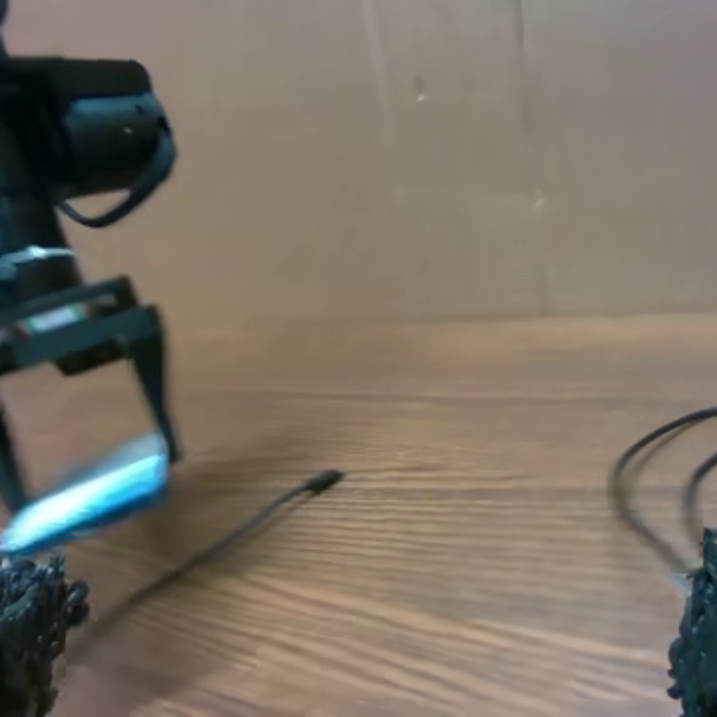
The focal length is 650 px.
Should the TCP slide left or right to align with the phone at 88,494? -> left
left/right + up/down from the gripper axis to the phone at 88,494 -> left: 0.134 metres; down: 0.109 metres
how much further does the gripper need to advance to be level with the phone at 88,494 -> about 0.169 metres
